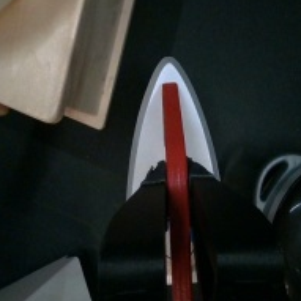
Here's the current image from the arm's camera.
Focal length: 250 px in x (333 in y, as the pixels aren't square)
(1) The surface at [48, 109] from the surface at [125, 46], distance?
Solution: Approximately 12 centimeters.
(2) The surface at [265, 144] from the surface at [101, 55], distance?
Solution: Approximately 17 centimeters.
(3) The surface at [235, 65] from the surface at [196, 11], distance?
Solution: Approximately 6 centimeters.
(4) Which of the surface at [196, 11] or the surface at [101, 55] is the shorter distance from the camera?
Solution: The surface at [101, 55].
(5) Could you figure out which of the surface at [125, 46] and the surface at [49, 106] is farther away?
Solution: The surface at [125, 46].
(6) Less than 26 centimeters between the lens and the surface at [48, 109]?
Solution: Yes.
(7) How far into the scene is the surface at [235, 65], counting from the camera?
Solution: Approximately 24 centimeters.
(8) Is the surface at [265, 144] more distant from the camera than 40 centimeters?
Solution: No.
